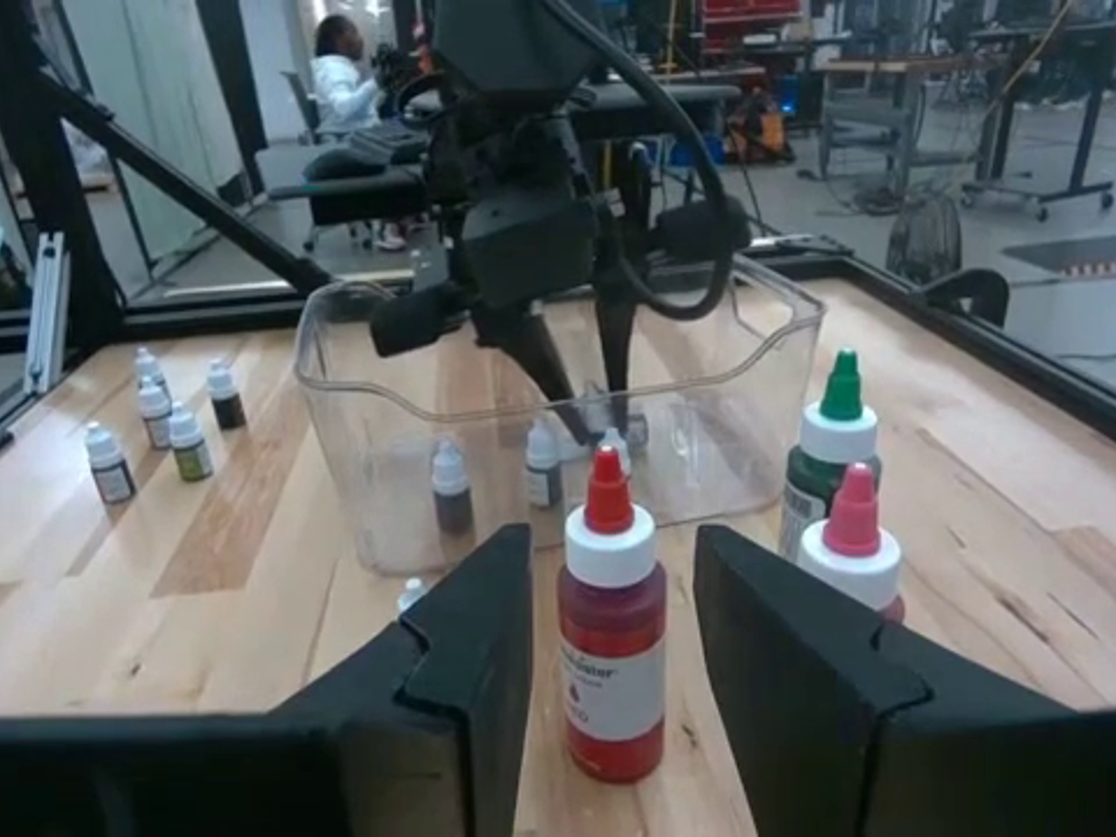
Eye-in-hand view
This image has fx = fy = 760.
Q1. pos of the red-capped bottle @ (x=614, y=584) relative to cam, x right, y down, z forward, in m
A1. (0.022, 0.048, 0.221)

